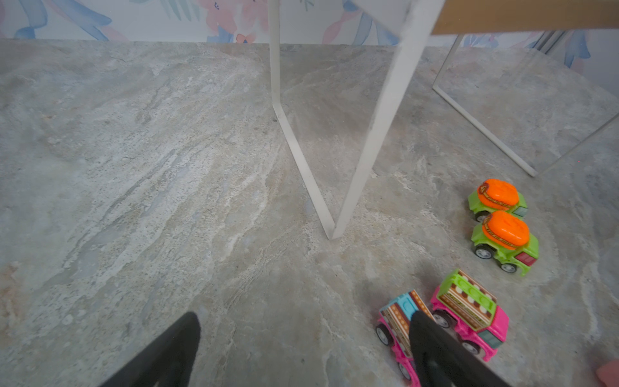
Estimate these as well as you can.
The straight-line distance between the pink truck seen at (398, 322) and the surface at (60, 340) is 22.0cm.
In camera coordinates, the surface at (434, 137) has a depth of 30.2cm.
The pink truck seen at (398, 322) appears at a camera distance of 13.8cm.
